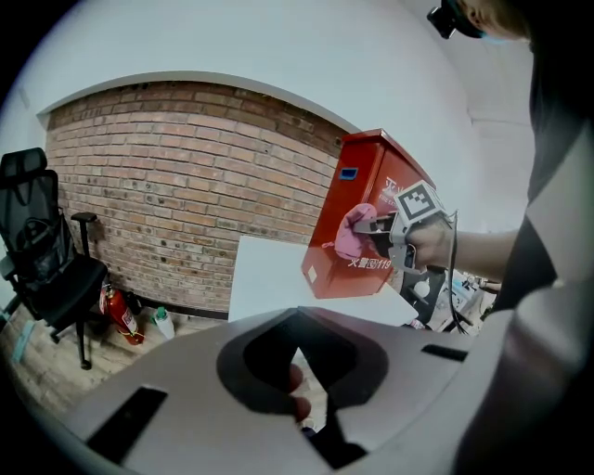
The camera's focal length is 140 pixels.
The Euclidean distance from the surface at <395, 125> to the surface at <423, 185> measures 735 mm.
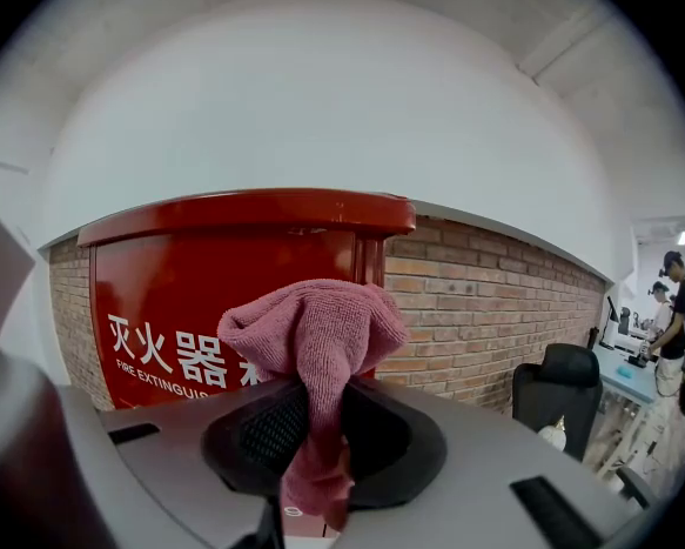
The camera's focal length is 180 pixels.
The Euclidean distance from the surface at <349, 383> to the surface at <297, 436> measures 44 mm.
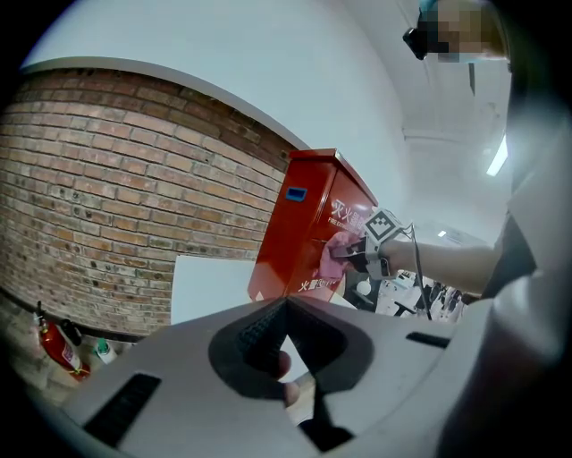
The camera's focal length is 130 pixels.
The Euclidean distance from the surface at <258, 200> to the surface at <185, 298> measures 535 mm.
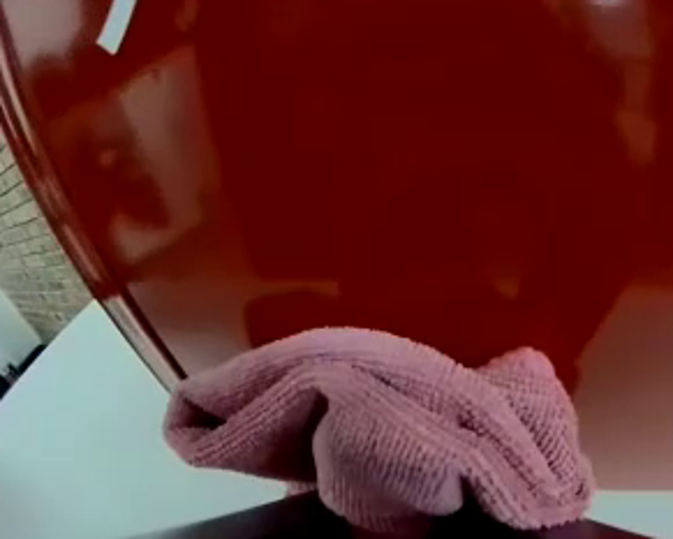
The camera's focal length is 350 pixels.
The Euclidean distance from the surface at <551, 484> to the surface at <338, 382> measures 56 mm.
